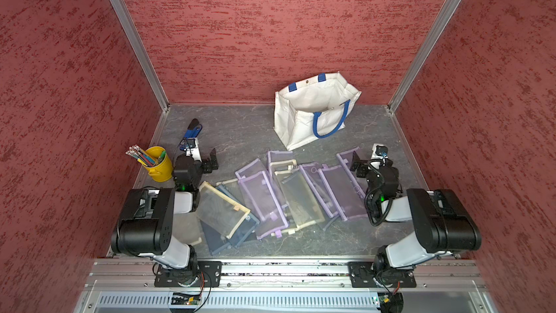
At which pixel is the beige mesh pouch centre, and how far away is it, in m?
(304, 209), 0.850 m
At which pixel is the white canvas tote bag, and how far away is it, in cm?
(319, 106), 114.4 cm
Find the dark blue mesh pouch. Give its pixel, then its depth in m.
(218, 243), 0.806 m
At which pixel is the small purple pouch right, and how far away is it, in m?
(345, 158), 1.022 m
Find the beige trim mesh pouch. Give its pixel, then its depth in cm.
(223, 214), 88.4 cm
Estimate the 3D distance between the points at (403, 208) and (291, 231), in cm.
38.3
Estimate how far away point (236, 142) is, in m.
1.091
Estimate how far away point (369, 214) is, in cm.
71.9
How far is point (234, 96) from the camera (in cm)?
122.1
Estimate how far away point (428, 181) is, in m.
1.009
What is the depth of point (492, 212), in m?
0.715
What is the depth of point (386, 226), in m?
0.855
